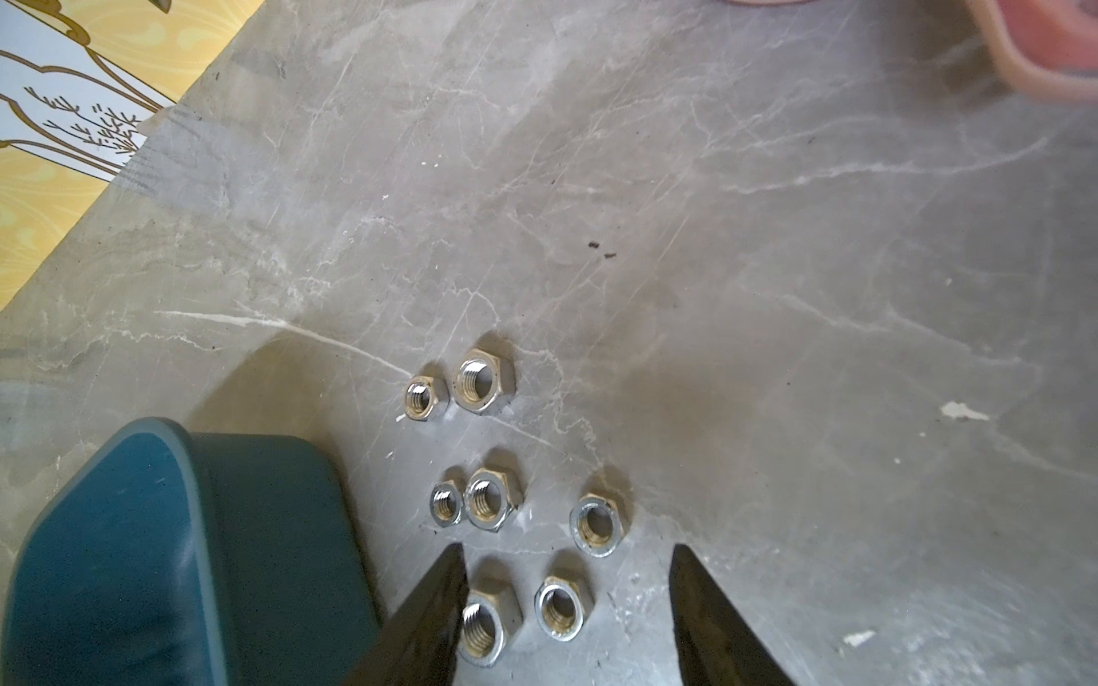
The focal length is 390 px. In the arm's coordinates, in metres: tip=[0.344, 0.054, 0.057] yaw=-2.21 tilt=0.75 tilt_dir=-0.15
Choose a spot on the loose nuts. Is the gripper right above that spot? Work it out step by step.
Loose nuts: pixel (484, 379)
Going straight down, the gripper lands at: (614, 521)
Offset right in the picture: about -0.059 m
Offset up in the picture: about 0.049 m
Picture right, in the arm's axes = (cos(yaw), sin(yaw)) = (cos(-2.21), sin(-2.21)) = (-0.597, -0.803)
Picture up, in the arm's axes = (-sin(yaw), cos(yaw)) = (0.803, -0.597)
Move = offset right * picture right + offset up * picture up = -0.059 * (-0.597, -0.803) + 0.049 * (0.803, -0.597) = (0.075, 0.018) m
Target = tip + move = (0.344, 0.054) + (0.075, 0.018) = (0.419, 0.072) m
Distance to move = sqrt(0.075^2 + 0.018^2) = 0.077 m
Lined up (within 0.02 m)? 0.077 >= 0.02, so no
